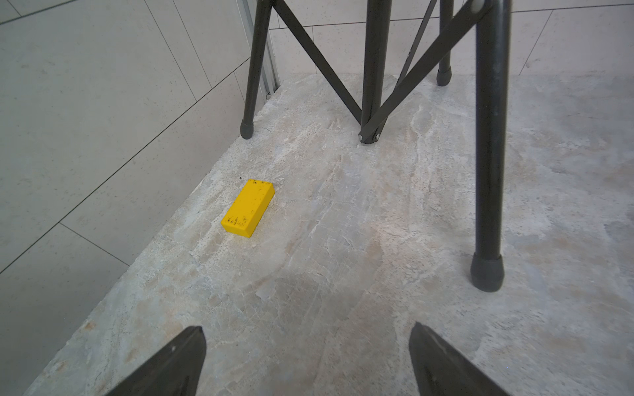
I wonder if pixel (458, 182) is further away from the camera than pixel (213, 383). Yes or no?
Yes.
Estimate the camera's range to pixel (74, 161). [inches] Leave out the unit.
8.0
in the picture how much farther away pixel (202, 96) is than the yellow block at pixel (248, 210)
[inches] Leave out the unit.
4.0
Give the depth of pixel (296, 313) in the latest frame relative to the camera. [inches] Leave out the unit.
6.7
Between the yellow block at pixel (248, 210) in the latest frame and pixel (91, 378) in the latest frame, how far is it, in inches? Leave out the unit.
6.5
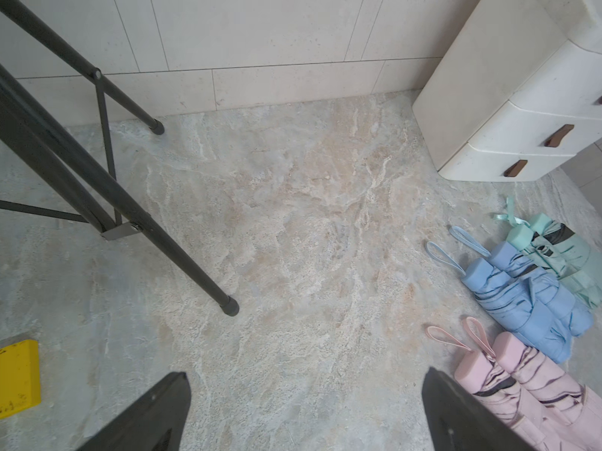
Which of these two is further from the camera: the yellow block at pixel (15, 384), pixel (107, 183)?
yellow block at pixel (15, 384)
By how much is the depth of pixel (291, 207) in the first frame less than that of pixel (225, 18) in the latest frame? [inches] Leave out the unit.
4.5
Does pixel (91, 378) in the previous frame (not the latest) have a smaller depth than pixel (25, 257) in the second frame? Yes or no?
Yes.
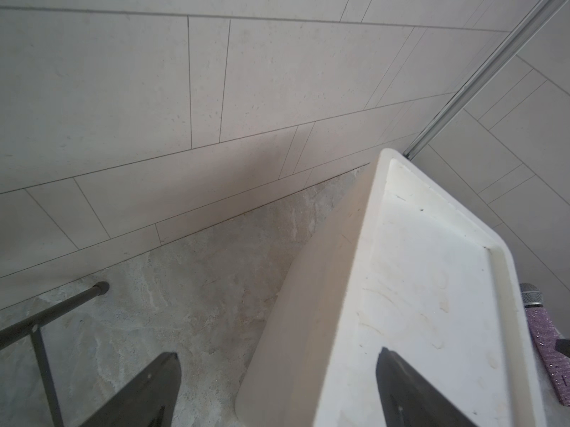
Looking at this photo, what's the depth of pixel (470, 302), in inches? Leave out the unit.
9.2
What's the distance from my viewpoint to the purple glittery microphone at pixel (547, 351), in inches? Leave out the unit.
20.7
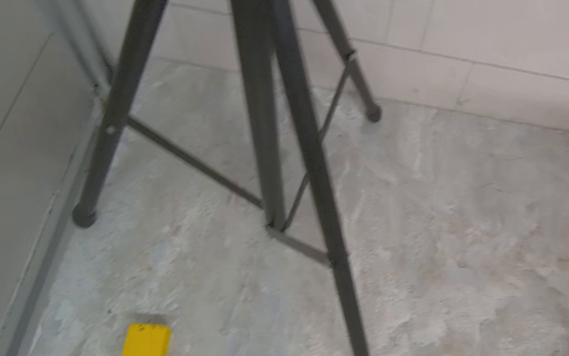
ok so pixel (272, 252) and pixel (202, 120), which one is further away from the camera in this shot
pixel (202, 120)
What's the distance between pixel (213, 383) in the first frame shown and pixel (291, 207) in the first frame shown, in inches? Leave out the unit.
5.8
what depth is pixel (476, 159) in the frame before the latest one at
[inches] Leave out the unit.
27.3
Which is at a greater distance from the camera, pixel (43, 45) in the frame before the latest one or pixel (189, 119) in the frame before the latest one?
pixel (189, 119) in the frame before the latest one
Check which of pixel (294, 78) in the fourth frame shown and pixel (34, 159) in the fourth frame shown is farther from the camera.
pixel (34, 159) in the fourth frame shown
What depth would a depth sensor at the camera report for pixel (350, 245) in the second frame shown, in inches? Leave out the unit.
15.3
